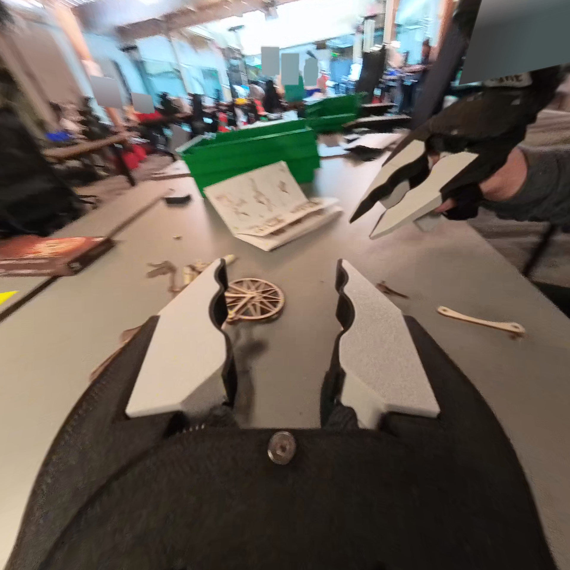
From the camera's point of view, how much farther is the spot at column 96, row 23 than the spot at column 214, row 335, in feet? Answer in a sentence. Taking the spot at column 214, row 335 as the reference, the spot at column 96, row 23 is farther away by 15.7 feet.
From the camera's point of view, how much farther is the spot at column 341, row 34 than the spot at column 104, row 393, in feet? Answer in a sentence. Taking the spot at column 104, row 393 as the reference, the spot at column 341, row 34 is farther away by 16.0 feet.
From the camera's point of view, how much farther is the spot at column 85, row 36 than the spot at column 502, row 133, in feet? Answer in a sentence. Taking the spot at column 502, row 133 as the reference, the spot at column 85, row 36 is farther away by 15.6 feet.
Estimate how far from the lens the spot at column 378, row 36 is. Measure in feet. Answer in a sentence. The depth at the spot at column 378, row 36 is 16.1 feet.
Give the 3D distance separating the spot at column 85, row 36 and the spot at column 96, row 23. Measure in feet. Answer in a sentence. Going straight from the spot at column 85, row 36 to the spot at column 96, row 23 covers 1.2 feet.
